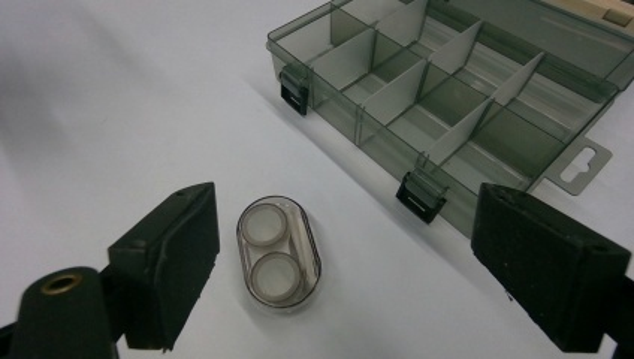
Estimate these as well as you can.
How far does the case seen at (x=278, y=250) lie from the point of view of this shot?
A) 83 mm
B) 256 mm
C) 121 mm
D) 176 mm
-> D
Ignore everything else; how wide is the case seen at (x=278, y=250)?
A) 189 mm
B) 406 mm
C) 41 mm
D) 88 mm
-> C
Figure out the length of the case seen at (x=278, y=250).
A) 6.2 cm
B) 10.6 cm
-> A
